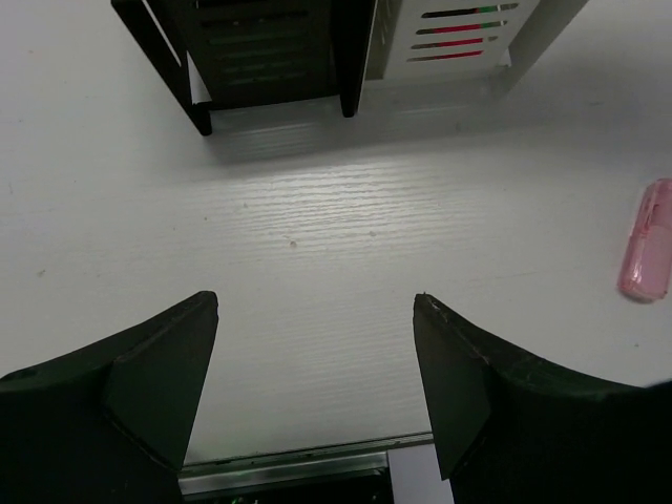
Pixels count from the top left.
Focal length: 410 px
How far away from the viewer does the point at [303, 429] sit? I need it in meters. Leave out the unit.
0.267
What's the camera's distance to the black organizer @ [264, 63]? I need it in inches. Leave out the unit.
9.2
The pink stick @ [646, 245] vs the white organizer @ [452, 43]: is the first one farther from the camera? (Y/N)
Y
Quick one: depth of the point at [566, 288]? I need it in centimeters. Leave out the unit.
27.9
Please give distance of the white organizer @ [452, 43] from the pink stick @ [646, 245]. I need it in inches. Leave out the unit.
7.3
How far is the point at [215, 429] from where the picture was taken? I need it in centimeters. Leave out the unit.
26.7
